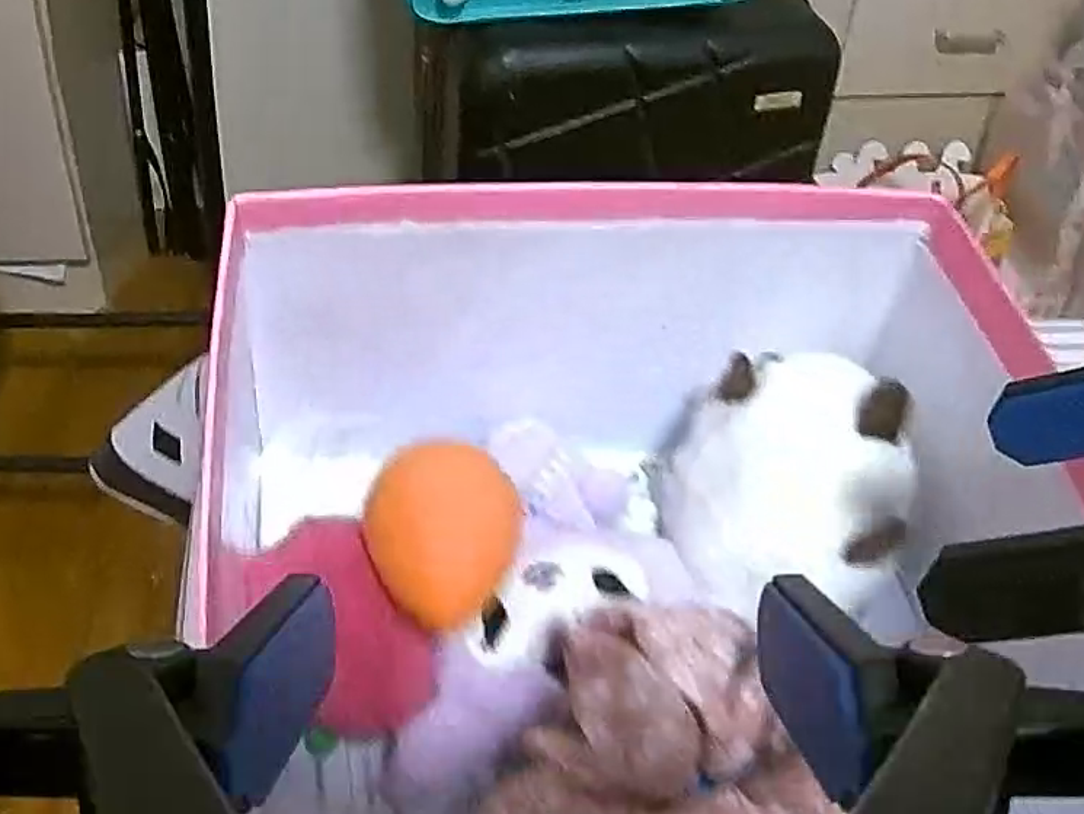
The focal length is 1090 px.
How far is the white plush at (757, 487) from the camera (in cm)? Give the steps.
True size ≈ 7.4 cm
Edges: (657, 492), (917, 481)
Size in the image = √((917 − 657)² + (492 − 481)²) = 260 px
Depth = focal length × true size ÷ size in the image = 1090 × 7.4 ÷ 260 = 31.0 cm
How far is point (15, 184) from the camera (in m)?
1.13
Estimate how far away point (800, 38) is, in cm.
90.0
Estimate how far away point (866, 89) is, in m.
1.22
